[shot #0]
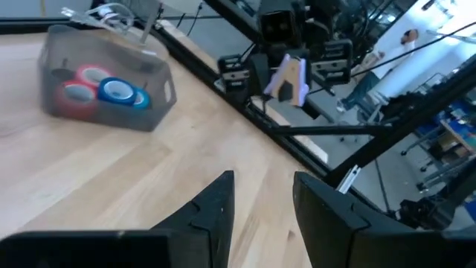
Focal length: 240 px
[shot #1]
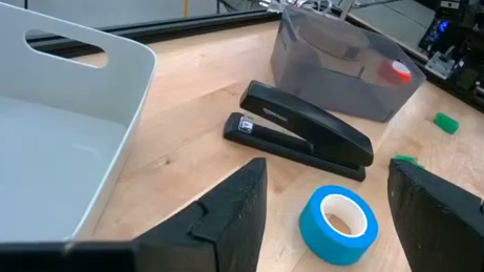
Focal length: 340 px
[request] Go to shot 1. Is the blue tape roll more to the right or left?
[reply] right
